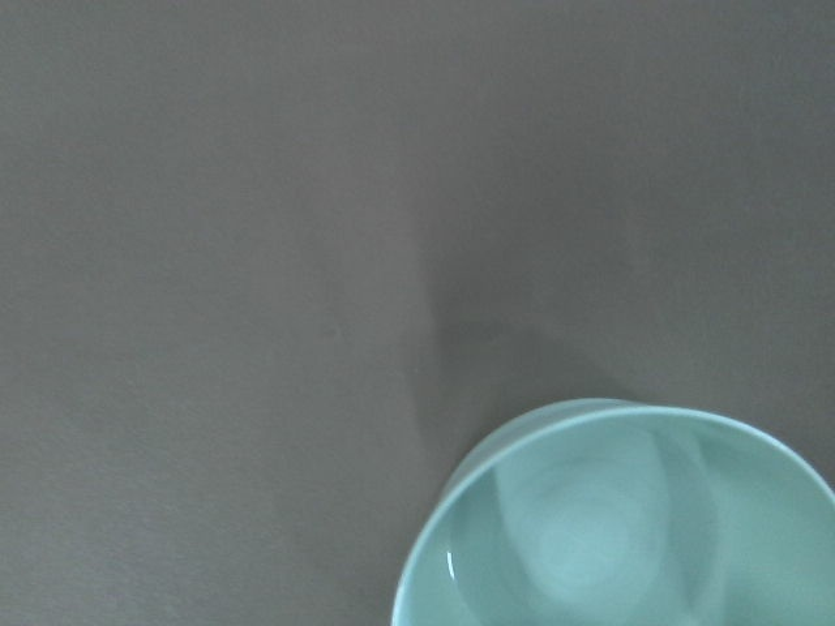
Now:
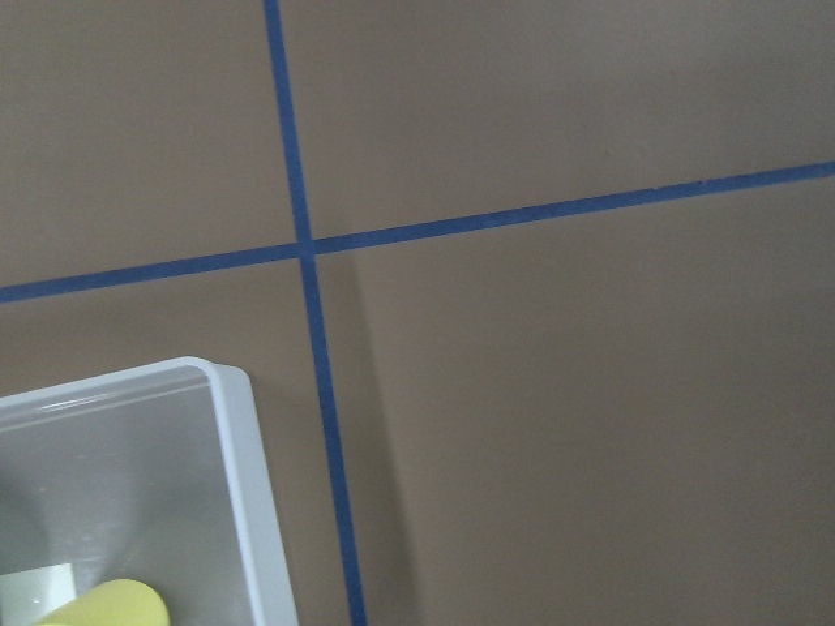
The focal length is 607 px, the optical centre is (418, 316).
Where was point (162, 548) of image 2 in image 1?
out of view
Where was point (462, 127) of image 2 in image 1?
out of view
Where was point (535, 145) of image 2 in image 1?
out of view
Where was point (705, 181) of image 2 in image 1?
out of view
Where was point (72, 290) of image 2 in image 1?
out of view
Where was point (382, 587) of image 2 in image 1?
out of view
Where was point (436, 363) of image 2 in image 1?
out of view
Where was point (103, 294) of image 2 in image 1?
out of view
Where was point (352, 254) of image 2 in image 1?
out of view
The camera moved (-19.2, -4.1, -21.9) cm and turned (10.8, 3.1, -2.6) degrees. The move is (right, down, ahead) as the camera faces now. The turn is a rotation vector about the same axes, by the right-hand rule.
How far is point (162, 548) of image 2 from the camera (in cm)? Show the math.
Match in image 1: out of view, so can't triangulate
Estimated depth ≈ 37.8 cm
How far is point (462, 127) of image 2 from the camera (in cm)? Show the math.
Match in image 1: out of view, so can't triangulate
Estimated depth ≈ 39.7 cm
